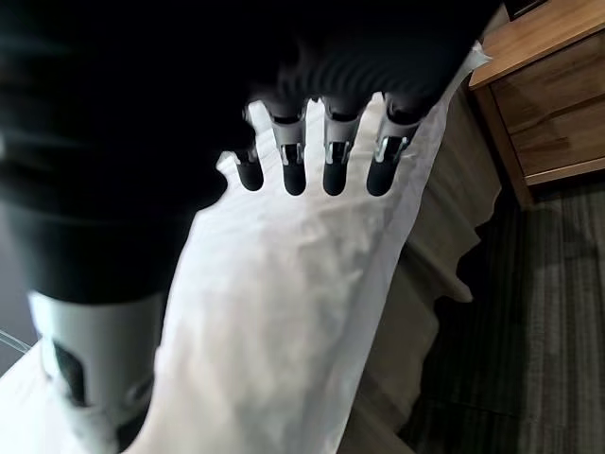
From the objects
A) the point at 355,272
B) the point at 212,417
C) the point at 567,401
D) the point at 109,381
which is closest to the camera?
the point at 109,381

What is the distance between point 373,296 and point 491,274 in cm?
65.9

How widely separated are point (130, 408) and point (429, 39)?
0.400ft

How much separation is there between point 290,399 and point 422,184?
366mm

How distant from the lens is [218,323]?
1.008ft

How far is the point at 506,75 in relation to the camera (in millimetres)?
717

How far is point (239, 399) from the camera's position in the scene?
10.06 inches

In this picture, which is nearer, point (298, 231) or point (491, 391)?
point (298, 231)

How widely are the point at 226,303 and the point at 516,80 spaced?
33.98 inches

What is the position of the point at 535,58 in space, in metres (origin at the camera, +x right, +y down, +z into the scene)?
(0.561, -0.416, 0.671)

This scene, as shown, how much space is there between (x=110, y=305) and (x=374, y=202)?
14.13 inches

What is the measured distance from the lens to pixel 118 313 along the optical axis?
0.069 m

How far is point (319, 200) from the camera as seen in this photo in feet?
1.340

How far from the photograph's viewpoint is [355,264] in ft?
1.101

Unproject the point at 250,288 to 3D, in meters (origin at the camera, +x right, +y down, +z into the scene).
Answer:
(-0.041, 0.053, 0.329)

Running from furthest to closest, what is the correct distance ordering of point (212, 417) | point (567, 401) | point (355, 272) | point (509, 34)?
point (509, 34) > point (567, 401) > point (355, 272) > point (212, 417)

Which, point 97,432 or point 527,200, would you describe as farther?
point 527,200

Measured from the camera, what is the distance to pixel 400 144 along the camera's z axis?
0.447 feet

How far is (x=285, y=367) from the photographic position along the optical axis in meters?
0.270

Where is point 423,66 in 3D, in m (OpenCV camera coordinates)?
(0.036, -0.047, 0.080)

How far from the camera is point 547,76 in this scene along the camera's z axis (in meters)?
0.692

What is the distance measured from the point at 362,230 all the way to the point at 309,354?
16.1 cm

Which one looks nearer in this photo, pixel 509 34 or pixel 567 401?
pixel 567 401
